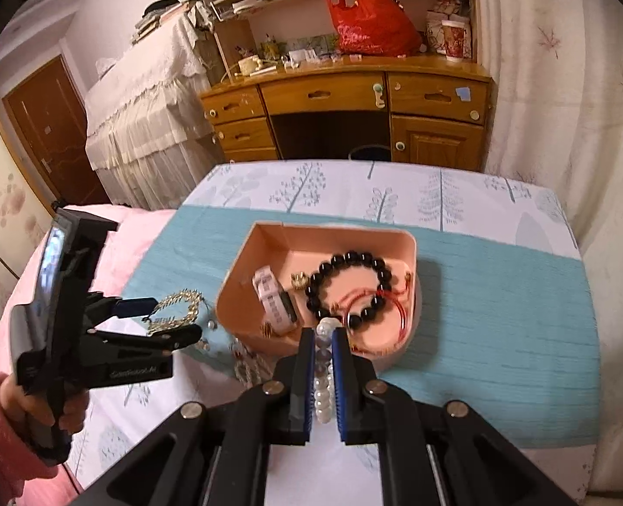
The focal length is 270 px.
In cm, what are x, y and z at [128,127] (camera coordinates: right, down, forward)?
(-109.1, -75.5, 116.6)

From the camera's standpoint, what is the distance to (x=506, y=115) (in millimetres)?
468

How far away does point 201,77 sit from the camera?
1046mm

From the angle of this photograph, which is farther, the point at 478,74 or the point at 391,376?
the point at 478,74

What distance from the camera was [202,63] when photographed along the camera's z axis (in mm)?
996

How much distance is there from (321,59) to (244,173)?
0.775 m

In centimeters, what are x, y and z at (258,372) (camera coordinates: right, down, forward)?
(-5.1, 11.3, 23.1)

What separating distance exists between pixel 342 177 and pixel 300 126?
907 mm

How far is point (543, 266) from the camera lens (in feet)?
0.733

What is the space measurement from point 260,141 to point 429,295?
1083mm

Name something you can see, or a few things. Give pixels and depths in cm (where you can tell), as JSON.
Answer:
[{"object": "white pearl bracelet", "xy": [323, 383]}, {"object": "wooden desk", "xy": [343, 105], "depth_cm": 84.6}, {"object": "comb", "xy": [176, 309]}, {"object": "pink box", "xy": [243, 275], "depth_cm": 27.4}, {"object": "white strap", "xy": [272, 301], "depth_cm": 22.0}, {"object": "black bead bracelet", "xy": [352, 283]}]

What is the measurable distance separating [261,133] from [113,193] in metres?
1.687

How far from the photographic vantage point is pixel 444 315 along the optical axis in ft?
0.744

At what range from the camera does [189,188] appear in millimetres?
1390

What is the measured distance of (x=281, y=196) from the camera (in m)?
0.403

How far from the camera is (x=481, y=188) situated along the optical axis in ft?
1.067

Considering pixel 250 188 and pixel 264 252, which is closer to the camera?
pixel 264 252

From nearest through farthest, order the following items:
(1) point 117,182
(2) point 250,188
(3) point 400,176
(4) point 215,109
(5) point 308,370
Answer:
(5) point 308,370, (3) point 400,176, (2) point 250,188, (4) point 215,109, (1) point 117,182
